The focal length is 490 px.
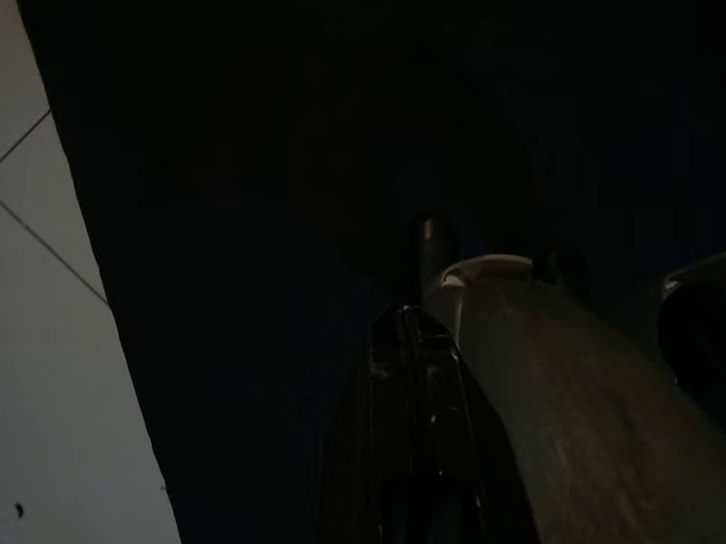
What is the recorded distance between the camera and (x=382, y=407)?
0.257ft

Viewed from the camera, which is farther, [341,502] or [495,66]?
[495,66]

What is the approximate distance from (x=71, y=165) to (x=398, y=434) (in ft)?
2.387

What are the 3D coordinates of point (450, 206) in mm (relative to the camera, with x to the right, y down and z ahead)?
(115, -86, 637)

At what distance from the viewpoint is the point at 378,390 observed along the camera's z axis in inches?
3.21

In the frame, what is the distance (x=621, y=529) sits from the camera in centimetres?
9.7

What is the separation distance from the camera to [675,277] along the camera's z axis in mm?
316

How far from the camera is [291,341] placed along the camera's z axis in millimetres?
663

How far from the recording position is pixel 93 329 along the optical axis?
678 millimetres

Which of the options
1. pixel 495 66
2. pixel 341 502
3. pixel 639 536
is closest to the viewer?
pixel 341 502

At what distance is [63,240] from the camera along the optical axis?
66.8 centimetres

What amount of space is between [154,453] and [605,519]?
72.1cm

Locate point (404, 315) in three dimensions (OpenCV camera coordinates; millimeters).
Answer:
(9, 9, 103)

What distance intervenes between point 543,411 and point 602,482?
0.074 feet

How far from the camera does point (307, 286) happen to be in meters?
0.652

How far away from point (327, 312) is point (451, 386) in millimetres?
577

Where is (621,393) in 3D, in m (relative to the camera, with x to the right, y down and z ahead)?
(0.066, 0.031, 0.123)

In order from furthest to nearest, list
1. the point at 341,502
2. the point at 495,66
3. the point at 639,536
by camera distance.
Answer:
the point at 495,66, the point at 639,536, the point at 341,502

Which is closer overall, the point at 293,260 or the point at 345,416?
the point at 345,416

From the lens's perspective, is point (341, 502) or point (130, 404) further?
point (130, 404)

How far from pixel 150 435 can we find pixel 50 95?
1.591 ft

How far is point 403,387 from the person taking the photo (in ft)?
0.268

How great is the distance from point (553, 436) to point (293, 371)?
0.578 metres
